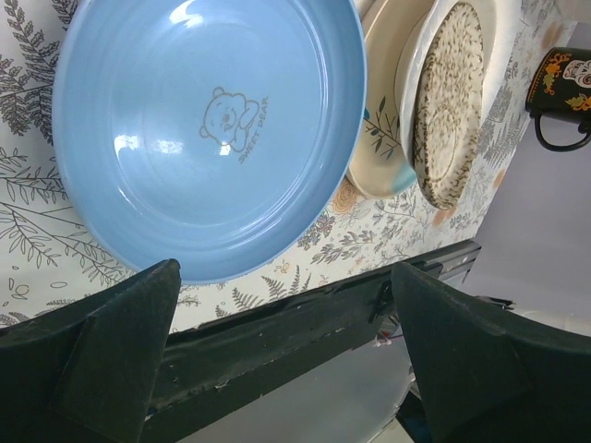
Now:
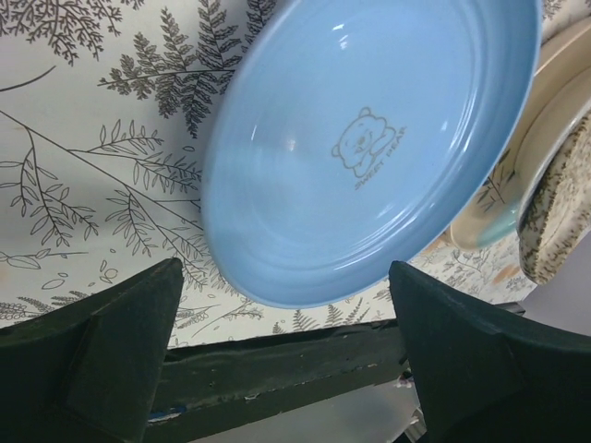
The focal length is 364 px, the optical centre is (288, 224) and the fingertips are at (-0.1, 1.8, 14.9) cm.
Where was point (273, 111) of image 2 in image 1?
[123, 108]
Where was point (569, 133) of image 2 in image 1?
[421, 70]
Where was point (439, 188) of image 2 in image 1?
[324, 148]
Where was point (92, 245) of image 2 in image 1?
out of view
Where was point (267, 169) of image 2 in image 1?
[140, 162]
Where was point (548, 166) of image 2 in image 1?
[415, 103]
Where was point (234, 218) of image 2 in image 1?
[125, 214]
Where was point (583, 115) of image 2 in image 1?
[426, 53]
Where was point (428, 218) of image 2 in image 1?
[322, 175]
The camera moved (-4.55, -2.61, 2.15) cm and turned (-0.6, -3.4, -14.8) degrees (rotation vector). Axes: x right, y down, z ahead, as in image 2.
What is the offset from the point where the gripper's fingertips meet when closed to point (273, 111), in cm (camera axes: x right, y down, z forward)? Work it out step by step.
Same point in image 1: (123, 108)
Lens distortion: small
With the camera's turn undone = (123, 108) rotated by (0.6, 3.4, 14.8) degrees = (182, 71)
Parallax in x = 182 - 273 = -91 px
Pixels from centre = 182 - 288 = -106 px
Depth = (focal length × move right - pixels from centre × move ahead) / parallax = (364 × (-4.55) - (-106) × 2.15) / (-91) = (-1656.2 - (-227.9)) / (-91) = -1428.3 / (-91) = 15.7 cm
Right of the camera = (x - centre x) × depth / focal length = (273 - 288) × 15.7 / 364 = -0.6 cm
Down from the camera = (y - centre y) × depth / focal length = (111 - 224) × 15.7 / 364 = -4.9 cm
Offset = (right, down, depth) - fingertips = (-0.6, -4.9, 15.7) - (-0.1, 1.8, 14.9) = (-0.5, -6.7, 0.8) cm
Between the fingers? no
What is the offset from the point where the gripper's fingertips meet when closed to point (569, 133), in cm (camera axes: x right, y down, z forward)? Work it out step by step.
Same point in image 1: (421, 70)
Lens distortion: small
With the camera's turn undone = (421, 70) rotated by (0.6, 3.4, 14.8) degrees = (483, 104)
Parallax in x = 483 - 569 = -86 px
Pixels from centre = 483 - 288 = 195 px
Depth = (focal length × move right - pixels from centre × move ahead) / parallax = (364 × (-4.55) - 195 × 2.15) / (-86) = (-1656.2 - 419.25) / (-86) = -2075.45 / (-86) = 24.1 cm
Right of the camera ≈ 18.9 cm
Down from the camera ≈ -6.2 cm
Offset = (right, down, depth) - fingertips = (18.9, -6.2, 24.1) - (-0.1, 1.8, 14.9) = (19.0, -8.0, 9.2) cm
Between the fingers? no
